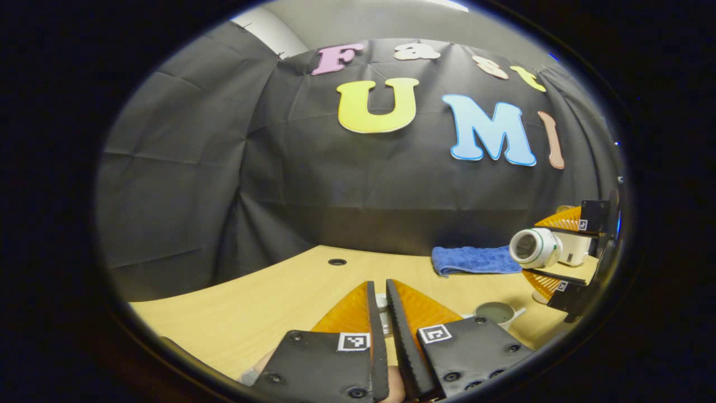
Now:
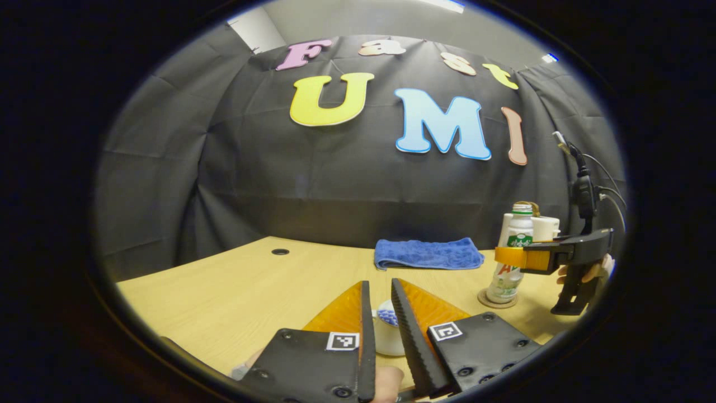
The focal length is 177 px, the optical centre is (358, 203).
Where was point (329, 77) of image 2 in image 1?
[372, 82]
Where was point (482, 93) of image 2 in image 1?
[519, 98]
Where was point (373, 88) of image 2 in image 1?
[420, 94]
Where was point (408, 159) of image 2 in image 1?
[462, 166]
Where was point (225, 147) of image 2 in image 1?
[269, 154]
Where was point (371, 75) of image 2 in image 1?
[416, 80]
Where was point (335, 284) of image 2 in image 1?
hidden
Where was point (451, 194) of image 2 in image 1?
[502, 201]
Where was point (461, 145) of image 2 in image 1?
[509, 152]
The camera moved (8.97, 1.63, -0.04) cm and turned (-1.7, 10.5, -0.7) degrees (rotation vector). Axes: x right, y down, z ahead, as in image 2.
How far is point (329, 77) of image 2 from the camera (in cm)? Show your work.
Match in image 1: (372, 82)
Lens distortion: too large to triangulate
Depth ≈ 61.7 cm
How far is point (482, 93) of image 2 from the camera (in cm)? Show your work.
Match in image 1: (519, 98)
Lens distortion: too large to triangulate
Depth ≈ 50.1 cm
